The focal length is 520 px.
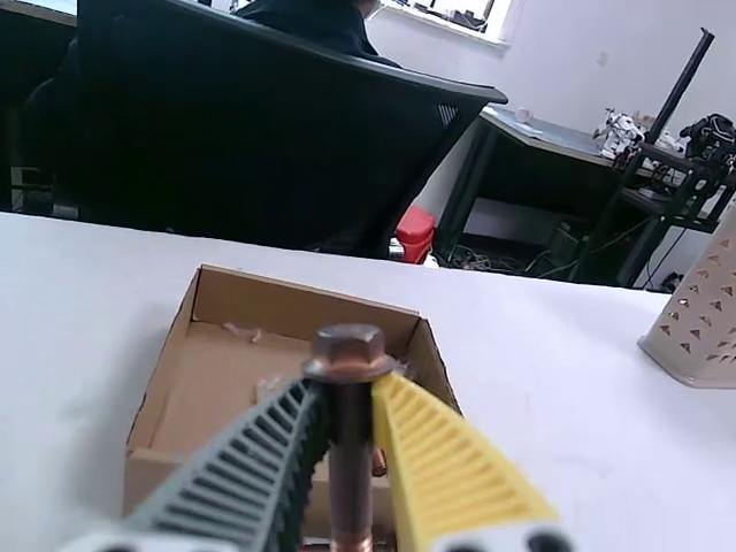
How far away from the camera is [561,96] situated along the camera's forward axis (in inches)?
82.07

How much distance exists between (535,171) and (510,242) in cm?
34.3

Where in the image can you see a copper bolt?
(347, 450)

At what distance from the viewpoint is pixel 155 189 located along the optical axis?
629mm

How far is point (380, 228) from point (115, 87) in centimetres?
38.0

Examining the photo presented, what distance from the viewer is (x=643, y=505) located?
331 millimetres

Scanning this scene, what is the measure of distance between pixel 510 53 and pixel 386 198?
1.568 m

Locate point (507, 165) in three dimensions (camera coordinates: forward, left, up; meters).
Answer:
(1.996, -0.538, 0.426)

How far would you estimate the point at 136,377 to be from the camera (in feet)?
1.019

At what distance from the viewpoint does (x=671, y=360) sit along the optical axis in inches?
19.93

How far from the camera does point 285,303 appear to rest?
0.365 m

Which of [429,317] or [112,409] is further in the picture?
[429,317]

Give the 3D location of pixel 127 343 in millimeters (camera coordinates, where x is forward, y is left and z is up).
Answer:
(335, 154, -43)

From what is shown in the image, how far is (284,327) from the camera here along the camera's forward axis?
37.4 centimetres

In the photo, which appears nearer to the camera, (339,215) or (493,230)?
(339,215)

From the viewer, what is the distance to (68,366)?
30.4cm

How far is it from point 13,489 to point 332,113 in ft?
1.550

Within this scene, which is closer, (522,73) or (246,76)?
(246,76)
